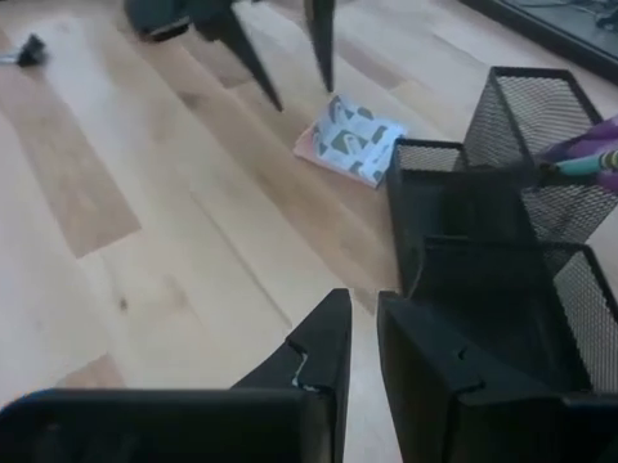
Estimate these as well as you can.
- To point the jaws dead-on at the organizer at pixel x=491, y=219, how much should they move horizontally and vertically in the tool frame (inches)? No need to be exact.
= 4 to the right and 1 down
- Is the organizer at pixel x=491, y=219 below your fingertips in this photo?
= no
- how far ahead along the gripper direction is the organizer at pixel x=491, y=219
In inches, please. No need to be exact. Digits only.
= 6
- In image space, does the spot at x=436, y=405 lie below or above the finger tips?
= below
